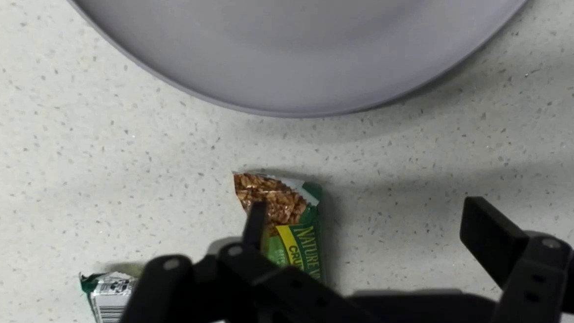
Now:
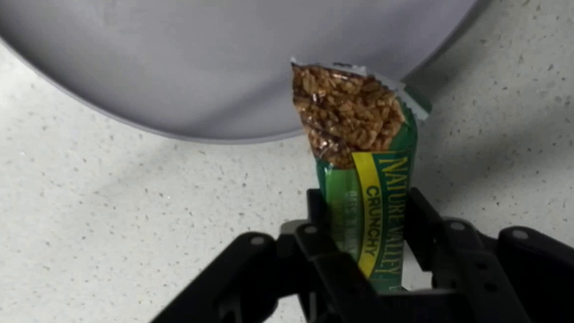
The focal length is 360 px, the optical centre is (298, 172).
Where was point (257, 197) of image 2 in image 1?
[222, 162]
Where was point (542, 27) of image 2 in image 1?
[508, 95]
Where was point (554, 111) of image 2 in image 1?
[494, 167]
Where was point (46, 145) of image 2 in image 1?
[17, 41]
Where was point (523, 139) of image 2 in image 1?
[464, 182]
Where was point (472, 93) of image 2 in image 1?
[438, 130]
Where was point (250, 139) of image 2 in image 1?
[236, 106]
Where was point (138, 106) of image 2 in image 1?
[135, 37]
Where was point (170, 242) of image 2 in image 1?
[118, 181]
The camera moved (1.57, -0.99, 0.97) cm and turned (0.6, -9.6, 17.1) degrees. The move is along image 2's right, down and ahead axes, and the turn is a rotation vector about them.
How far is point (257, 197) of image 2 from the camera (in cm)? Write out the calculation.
Same point in image 1: (222, 162)
Lens distortion: small
Without the rotation = (222, 162) rotated by (-0.6, 9.6, -17.1) degrees = (284, 179)
Disparity in x = 284 - 257 = 27 px
Pixels from centre = 284 - 298 = -14 px
Depth = (focal length · move right - pixels from centre · move ahead) / disparity = (360 · 1.57 - (-14) · 0.97) / 27 = (565.2 - (-13.58)) / 27 = 578.78 / 27 = 21.4 cm
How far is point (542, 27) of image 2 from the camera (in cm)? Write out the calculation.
Same point in image 1: (508, 95)
Lens distortion: small
Without the rotation = (508, 95) rotated by (-0.6, 9.6, -17.1) degrees = (560, 16)
Disparity in x = 560 - 542 = 18 px
Pixels from centre = 560 - 298 = 262 px
Depth = (focal length · move right - pixels from centre · move ahead) / disparity = (360 · 1.57 - 262 · 0.97) / 18 = (565.2 - 254.14) / 18 = 311.06 / 18 = 17.3 cm
